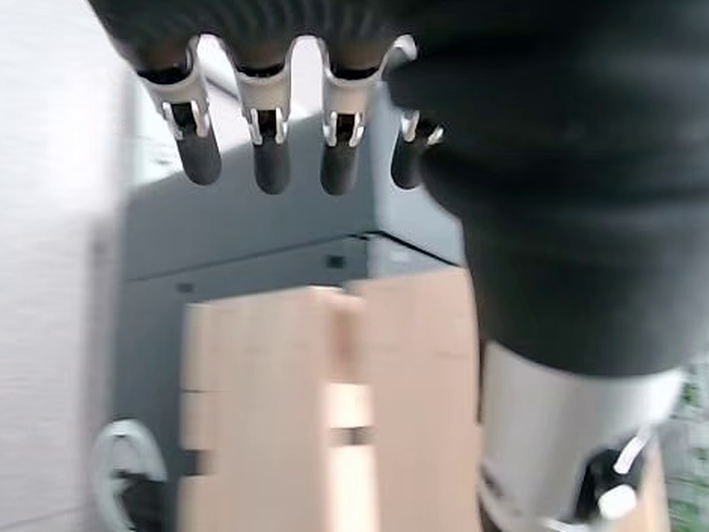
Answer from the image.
What is the depth value of the spot at pixel (135, 124) in cm?
roughly 71.0 centimeters
Let me know whether the spot at pixel (116, 201) is farther from the camera than 100 centimeters. (yes/no)
no
Distance of the spot at pixel (528, 495) from the lens in cm?
roughly 7.5 centimeters
